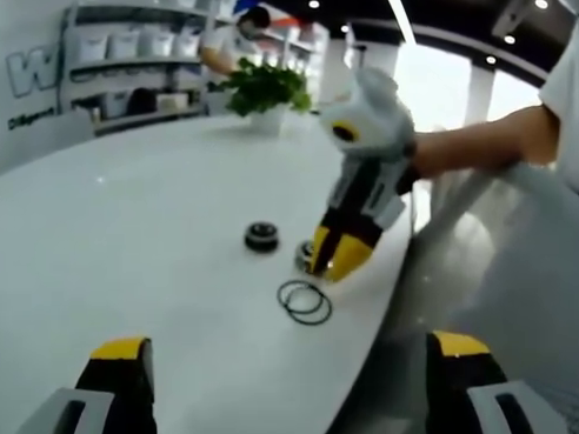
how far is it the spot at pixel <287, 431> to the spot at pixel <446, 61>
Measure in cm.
558.1 cm

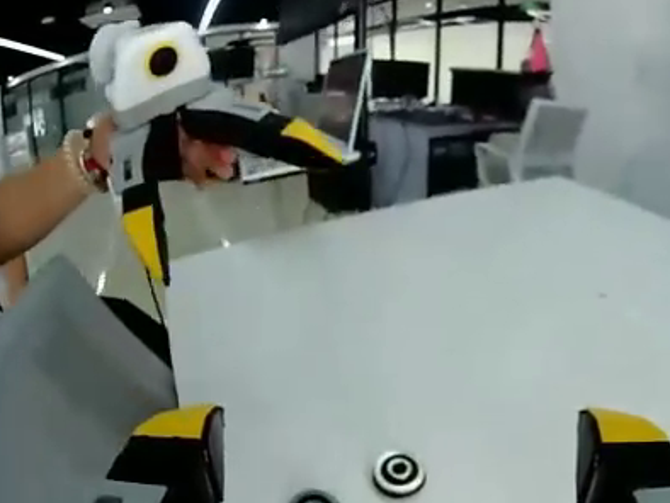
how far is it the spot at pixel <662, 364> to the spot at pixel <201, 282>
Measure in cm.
66.8 cm

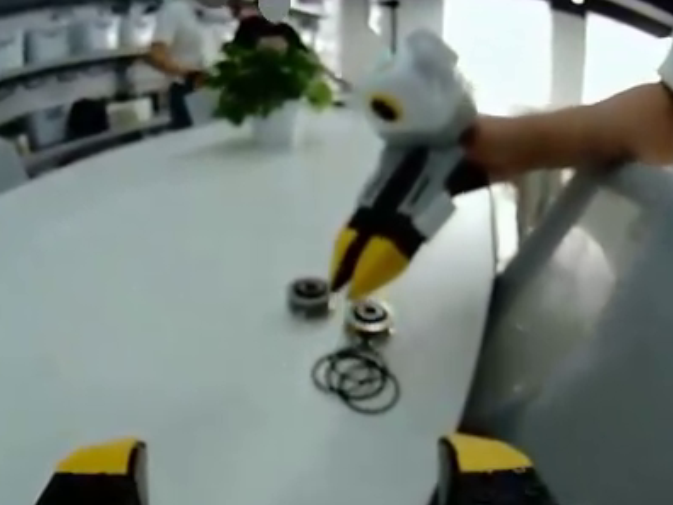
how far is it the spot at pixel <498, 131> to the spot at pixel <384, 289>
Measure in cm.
18.7 cm

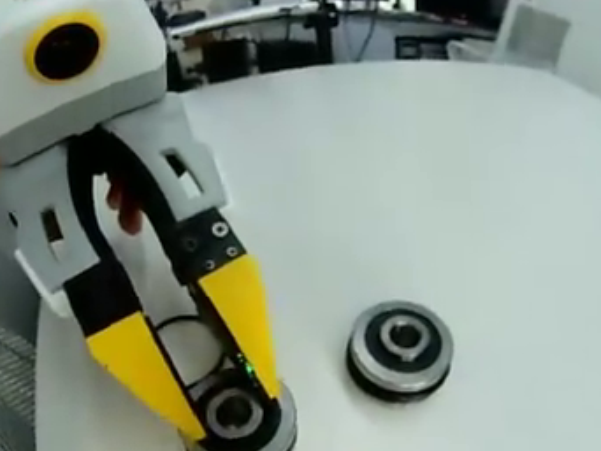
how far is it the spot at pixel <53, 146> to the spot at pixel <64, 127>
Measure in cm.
1.3 cm

